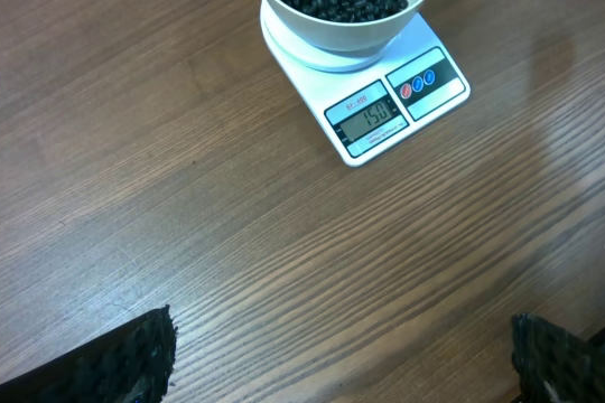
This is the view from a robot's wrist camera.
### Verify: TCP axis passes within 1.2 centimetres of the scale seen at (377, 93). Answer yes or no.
No

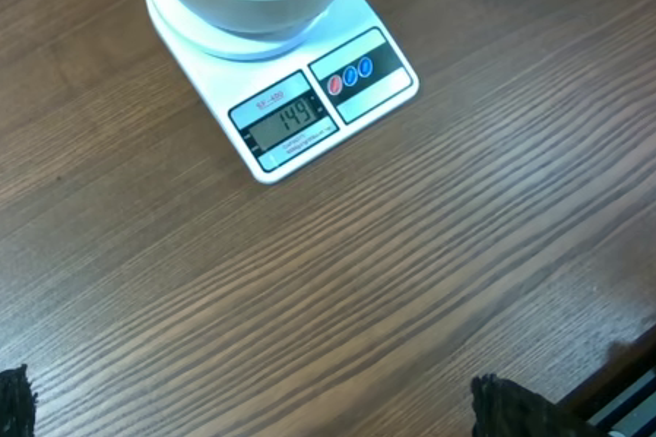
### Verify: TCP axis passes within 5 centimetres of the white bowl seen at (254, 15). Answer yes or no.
No

